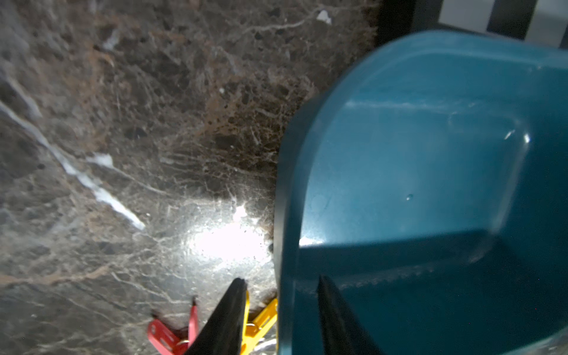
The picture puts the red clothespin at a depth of 5.4 inches.
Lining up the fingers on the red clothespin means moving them 3.0 inches left and 2.9 inches down.
